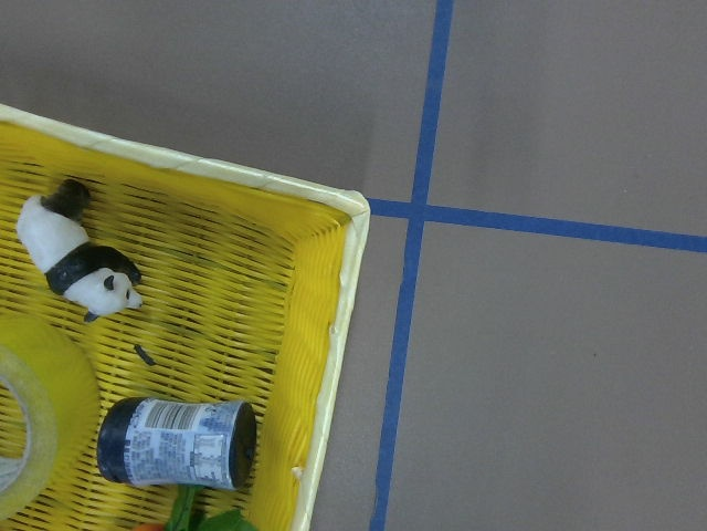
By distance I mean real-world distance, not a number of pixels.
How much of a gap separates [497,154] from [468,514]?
0.236 m

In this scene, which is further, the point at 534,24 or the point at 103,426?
the point at 534,24

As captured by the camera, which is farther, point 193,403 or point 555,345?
point 555,345

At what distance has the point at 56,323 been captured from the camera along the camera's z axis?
0.325m

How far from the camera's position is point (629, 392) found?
1.089 ft

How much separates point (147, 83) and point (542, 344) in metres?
0.299

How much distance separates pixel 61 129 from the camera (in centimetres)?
24.8

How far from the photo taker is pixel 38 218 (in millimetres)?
277

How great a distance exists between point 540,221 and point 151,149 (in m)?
0.231

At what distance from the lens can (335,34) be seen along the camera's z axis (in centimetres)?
31.3

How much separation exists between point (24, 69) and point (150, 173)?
0.435 ft

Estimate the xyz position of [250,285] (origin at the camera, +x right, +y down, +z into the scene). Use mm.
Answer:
(-64, 14, 315)

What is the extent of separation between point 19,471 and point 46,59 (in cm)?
24.4

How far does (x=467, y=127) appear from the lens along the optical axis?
31.8cm

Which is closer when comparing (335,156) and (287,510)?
(287,510)

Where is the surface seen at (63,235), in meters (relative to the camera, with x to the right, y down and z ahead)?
(-0.159, -0.016, 0.279)

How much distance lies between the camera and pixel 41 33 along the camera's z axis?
12.33 inches

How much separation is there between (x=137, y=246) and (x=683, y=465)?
0.381 meters

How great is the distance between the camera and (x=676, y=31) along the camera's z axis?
313 mm

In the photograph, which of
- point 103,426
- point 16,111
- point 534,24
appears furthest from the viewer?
point 534,24

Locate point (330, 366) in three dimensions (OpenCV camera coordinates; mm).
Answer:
(-12, 52, 257)

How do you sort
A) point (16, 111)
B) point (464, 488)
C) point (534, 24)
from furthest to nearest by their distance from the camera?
point (464, 488)
point (534, 24)
point (16, 111)

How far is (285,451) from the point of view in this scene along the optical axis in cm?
27.8
